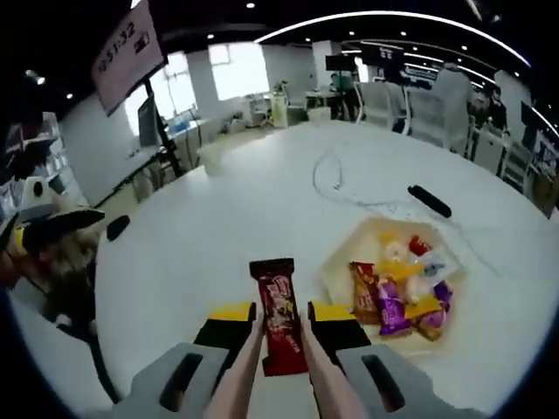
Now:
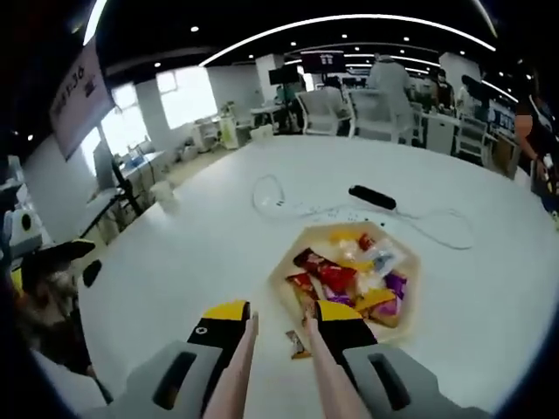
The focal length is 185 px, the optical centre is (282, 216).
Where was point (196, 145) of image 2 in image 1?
[244, 119]
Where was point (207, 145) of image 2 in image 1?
[256, 120]
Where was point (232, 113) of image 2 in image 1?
[285, 92]
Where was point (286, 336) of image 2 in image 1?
hidden
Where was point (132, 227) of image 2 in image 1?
[170, 187]
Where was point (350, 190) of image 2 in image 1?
[409, 189]
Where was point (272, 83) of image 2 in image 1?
[327, 69]
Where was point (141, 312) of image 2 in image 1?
[166, 277]
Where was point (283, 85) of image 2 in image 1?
[339, 72]
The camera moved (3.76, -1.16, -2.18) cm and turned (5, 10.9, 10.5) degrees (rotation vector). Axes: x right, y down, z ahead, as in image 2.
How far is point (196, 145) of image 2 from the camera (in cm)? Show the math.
Match in image 1: (244, 119)
Lens distortion: too large to triangulate
Depth by eye ≈ 403.3 cm
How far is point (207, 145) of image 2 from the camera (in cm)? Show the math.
Match in image 1: (256, 120)
Lens distortion: too large to triangulate
Depth by eye ≈ 397.7 cm
